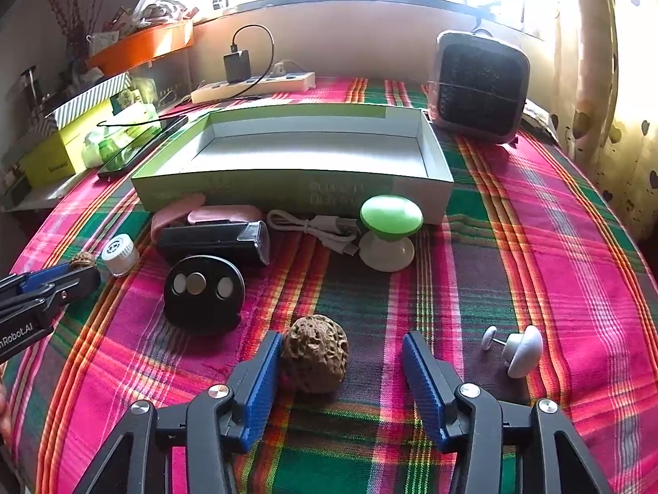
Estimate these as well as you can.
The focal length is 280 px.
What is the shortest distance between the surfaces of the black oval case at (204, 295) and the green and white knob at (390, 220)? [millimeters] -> 66
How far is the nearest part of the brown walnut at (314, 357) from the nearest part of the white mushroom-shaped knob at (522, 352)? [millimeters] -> 65
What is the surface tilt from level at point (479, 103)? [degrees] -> 86
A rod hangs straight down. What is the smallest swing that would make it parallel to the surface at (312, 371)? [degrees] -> 36
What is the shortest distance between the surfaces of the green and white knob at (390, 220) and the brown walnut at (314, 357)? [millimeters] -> 51
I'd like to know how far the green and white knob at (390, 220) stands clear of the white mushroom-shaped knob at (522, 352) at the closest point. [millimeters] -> 58
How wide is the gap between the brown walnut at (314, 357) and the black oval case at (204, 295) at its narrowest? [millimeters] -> 32
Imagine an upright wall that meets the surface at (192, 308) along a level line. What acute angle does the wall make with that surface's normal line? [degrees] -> 37
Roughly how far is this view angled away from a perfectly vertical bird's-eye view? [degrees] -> 44
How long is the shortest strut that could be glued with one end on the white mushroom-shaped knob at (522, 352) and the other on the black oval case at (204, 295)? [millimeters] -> 116
